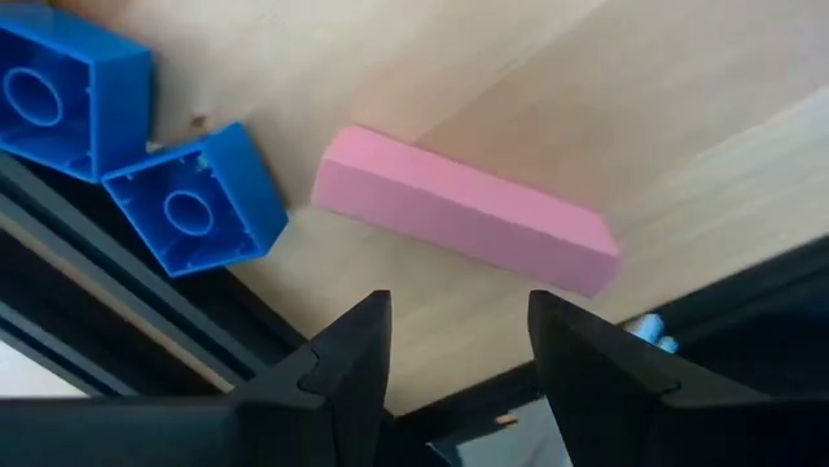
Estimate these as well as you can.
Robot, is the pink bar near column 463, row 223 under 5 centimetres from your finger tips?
yes
